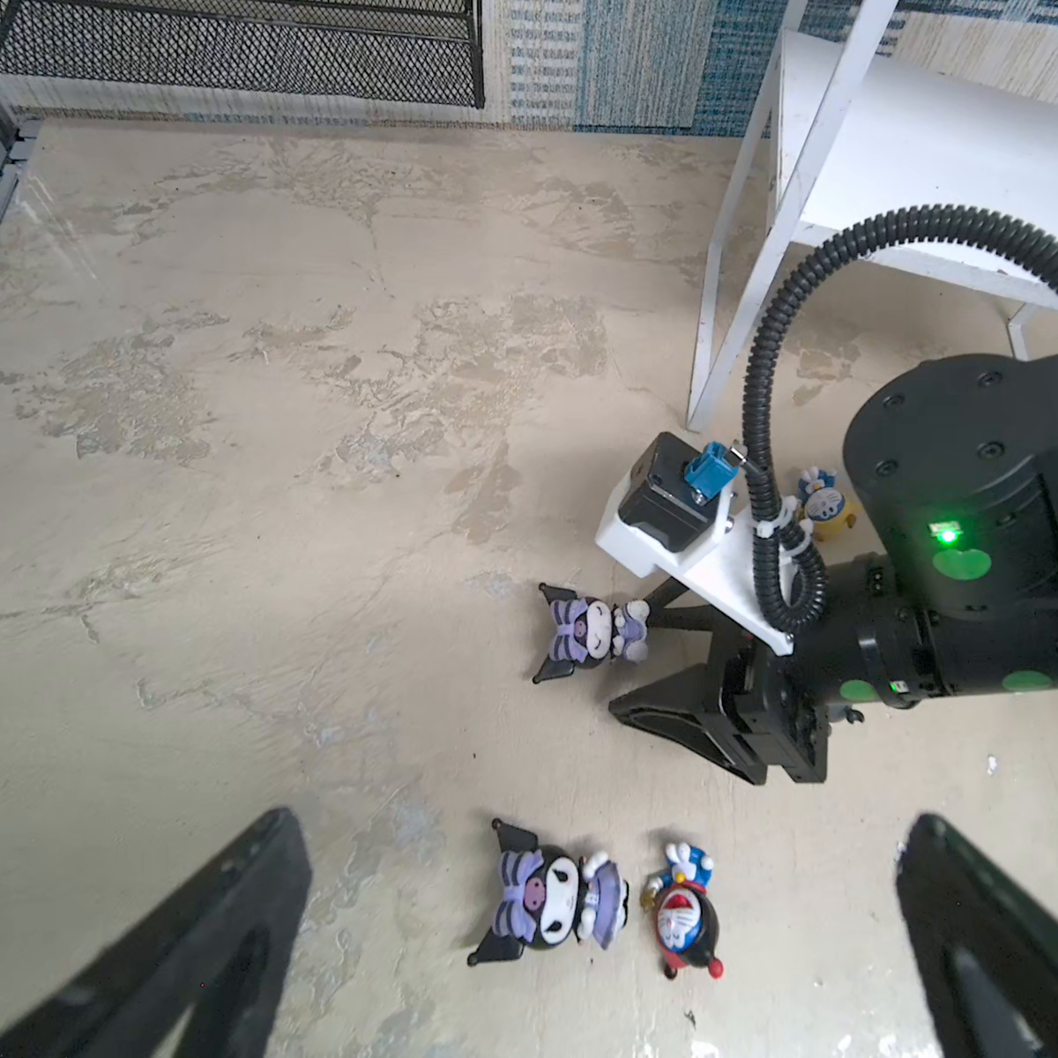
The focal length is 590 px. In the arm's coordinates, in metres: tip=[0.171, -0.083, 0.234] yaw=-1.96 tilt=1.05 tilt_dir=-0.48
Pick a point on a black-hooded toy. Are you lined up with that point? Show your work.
Black-hooded toy: pixel (563, 897)
Going straight down, the gripper lands at: (545, 897)
Gap right in the picture ≈ 0.008 m
Gap up in the picture ≈ 0.000 m
Picture right, in the arm's axes = (cos(yaw), sin(yaw)) = (cos(-1.96), sin(-1.96)) = (-0.379, -0.925)
Picture up, in the arm's axes = (-sin(yaw), cos(yaw)) = (0.925, -0.379)
Move = gap right * picture right + gap up * picture up = 0.008 * (-0.379, -0.925) + 0.000 * (0.925, -0.379) = (-0.003, -0.007) m
New position = tip + move = (0.171, -0.083) + (-0.003, -0.007) = (0.168, -0.090) m
Length of the move = sqrt((-0.003)^2 + (-0.007)^2) = 0.008 m
Lined up (within 0.02 m)? 0.008 < 0.02, so yes
